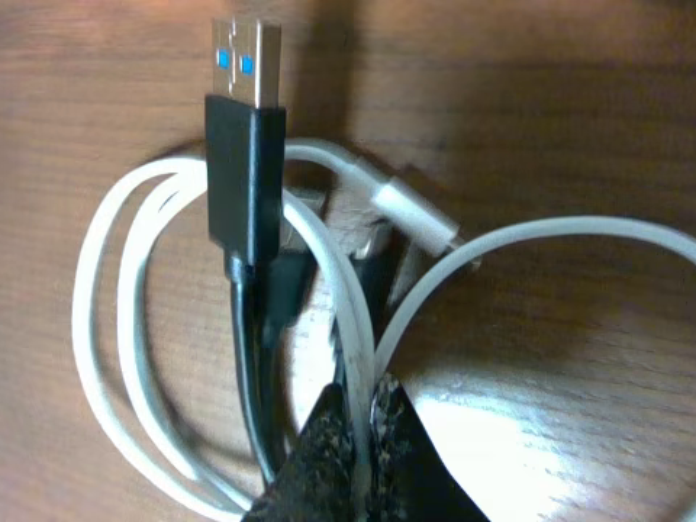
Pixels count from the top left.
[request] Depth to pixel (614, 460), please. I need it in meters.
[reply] Maybe 0.095 meters.
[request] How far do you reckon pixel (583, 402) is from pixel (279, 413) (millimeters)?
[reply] Close to 69 millimeters.
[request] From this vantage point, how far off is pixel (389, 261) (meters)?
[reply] Estimated at 0.099 meters.
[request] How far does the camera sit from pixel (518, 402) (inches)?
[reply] Looks like 3.9 inches.
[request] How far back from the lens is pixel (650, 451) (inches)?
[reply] Looks like 3.6 inches.
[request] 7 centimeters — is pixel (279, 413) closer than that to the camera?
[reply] No.
